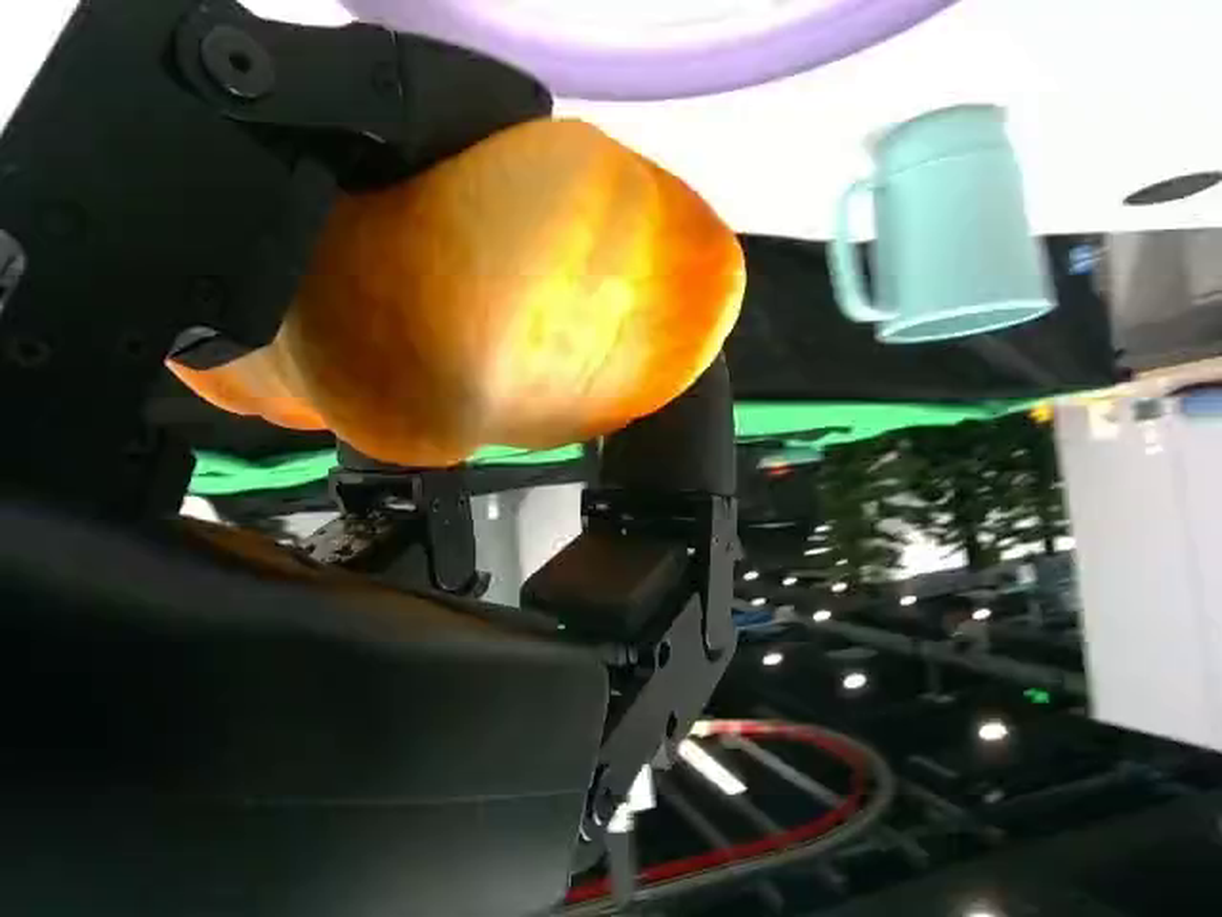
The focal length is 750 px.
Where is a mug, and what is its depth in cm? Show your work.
Location: (961, 268)
Endpoints: (829, 259), (1023, 203)
Size in pixels = √((1023 − 829)² + (259 − 203)²) = 202 px
Physical size ≈ 8.9 cm
Distance = focal length × physical size ÷ size in pixels = 750 × 8.9 ÷ 202 = 33.0 cm
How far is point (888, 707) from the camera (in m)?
4.775
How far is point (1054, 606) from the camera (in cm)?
427.0
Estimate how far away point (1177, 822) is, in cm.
333.6
